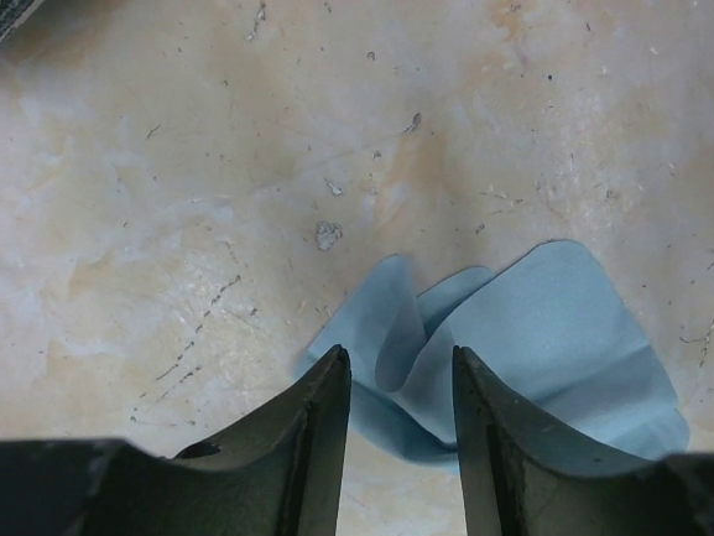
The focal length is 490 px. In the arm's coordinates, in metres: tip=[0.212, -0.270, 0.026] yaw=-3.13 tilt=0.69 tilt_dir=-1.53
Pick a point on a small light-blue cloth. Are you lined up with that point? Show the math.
Small light-blue cloth: pixel (550, 324)
Spot straight below the gripper: (402, 352)
Error right in the image ≈ 0.048 m
Error up in the image ≈ 0.008 m
Image right, in the arm's axes = (cos(yaw), sin(yaw)) = (cos(-3.13), sin(-3.13)) = (-1.000, -0.012)
Image up, in the arm's axes = (-sin(yaw), cos(yaw)) = (0.012, -1.000)
Move = error right · image right + error up · image up = 0.048 · (-1.000, -0.012) + 0.008 · (0.012, -1.000) = (-0.048, -0.009) m
Target = tip + move = (0.212, -0.270) + (-0.048, -0.009) = (0.164, -0.279) m
Length of the move = √((-0.048)² + (-0.009)²) = 0.049 m
Lined up (within 0.02 m)? 0.049 ≥ 0.02, so no
